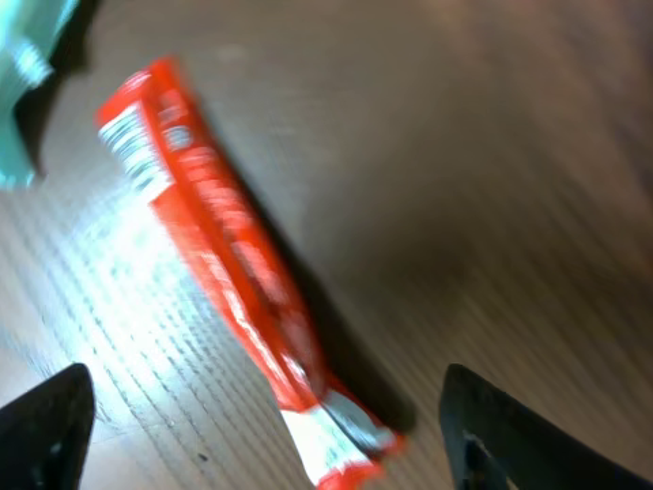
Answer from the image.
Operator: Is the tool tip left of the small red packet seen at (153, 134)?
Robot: Nope
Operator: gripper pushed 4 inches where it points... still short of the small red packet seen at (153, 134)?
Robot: Nope
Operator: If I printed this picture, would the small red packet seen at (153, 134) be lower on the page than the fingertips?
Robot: Nope
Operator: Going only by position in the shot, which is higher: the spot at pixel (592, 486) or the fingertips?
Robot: The fingertips
